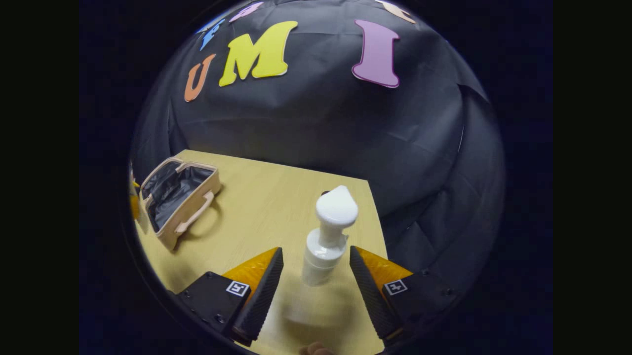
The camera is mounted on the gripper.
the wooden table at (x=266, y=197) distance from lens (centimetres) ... 43.2
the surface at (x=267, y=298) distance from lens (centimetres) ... 8.4
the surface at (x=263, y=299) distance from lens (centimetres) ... 7.7
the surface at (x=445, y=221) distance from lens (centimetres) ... 58.3
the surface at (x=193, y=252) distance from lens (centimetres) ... 25.2
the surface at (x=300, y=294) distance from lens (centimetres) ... 22.4
